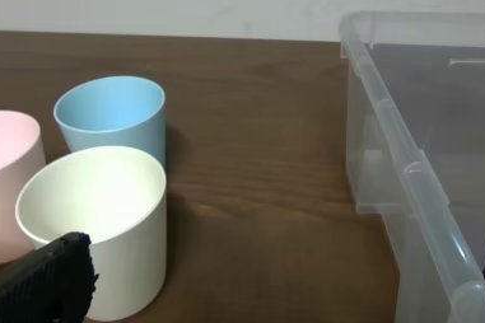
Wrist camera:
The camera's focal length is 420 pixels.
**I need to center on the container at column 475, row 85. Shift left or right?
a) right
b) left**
a

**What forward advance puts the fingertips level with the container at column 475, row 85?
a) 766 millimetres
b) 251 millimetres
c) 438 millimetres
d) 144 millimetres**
b

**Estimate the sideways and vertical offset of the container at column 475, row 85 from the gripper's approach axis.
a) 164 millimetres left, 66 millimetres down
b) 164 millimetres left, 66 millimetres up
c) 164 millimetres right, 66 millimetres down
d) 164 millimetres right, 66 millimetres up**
c

